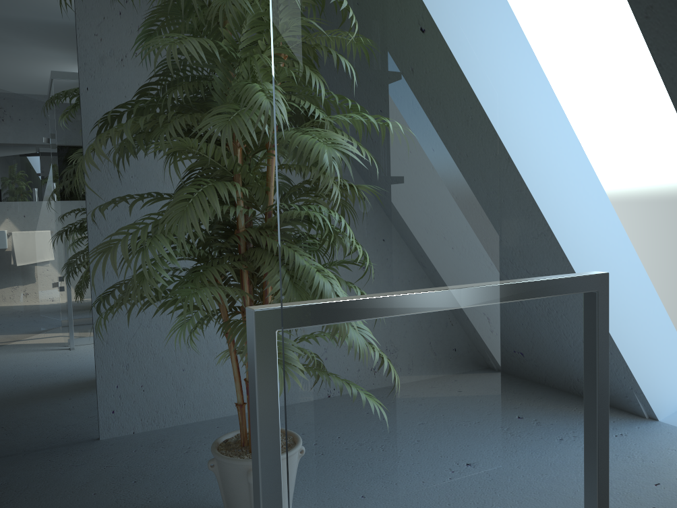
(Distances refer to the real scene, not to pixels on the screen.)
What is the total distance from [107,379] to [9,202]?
86 cm

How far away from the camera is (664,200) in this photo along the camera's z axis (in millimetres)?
910

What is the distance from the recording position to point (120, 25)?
2.62 m

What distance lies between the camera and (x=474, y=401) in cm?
75

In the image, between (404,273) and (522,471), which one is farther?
(522,471)

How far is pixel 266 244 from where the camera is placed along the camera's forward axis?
70.9 inches

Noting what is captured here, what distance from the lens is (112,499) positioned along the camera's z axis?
6.86ft

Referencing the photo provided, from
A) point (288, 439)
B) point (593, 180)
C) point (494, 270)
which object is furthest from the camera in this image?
point (593, 180)

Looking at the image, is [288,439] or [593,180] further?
[593,180]

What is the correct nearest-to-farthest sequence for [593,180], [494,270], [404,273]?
[404,273] < [494,270] < [593,180]

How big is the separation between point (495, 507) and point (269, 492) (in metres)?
0.29

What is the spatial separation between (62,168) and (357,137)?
2255mm

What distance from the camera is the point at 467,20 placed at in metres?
0.72

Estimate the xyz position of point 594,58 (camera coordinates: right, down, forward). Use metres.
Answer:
(0.35, -0.27, 0.83)

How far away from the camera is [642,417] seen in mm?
910

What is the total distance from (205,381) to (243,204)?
1.35 metres

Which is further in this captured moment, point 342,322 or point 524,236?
point 524,236

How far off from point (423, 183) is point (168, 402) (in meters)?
2.40

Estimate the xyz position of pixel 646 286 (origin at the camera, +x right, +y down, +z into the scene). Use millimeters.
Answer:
(464, 49, 900)

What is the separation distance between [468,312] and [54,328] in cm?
230

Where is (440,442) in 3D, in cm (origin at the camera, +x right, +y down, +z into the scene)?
(13, 23, 73)

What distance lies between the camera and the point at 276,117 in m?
0.61

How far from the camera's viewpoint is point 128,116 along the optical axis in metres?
1.80
